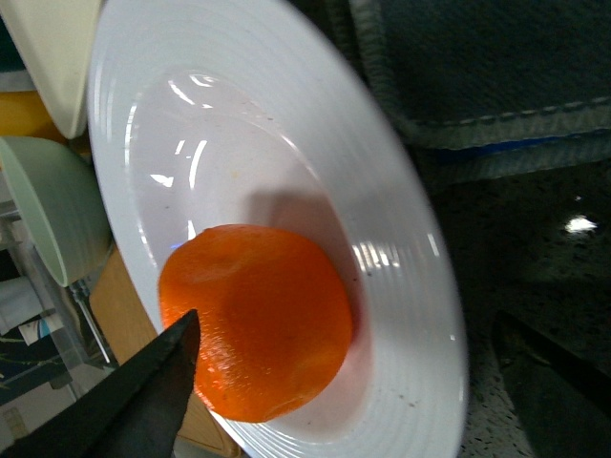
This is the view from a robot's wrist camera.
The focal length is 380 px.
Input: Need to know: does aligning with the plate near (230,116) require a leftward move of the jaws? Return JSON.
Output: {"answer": true}
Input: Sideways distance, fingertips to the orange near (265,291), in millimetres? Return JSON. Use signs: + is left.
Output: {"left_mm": 20}
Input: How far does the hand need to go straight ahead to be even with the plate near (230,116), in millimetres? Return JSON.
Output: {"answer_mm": 79}
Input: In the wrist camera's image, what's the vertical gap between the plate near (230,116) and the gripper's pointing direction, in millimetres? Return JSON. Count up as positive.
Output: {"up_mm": 34}
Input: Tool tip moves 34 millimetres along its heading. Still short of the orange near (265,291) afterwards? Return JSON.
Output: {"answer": false}
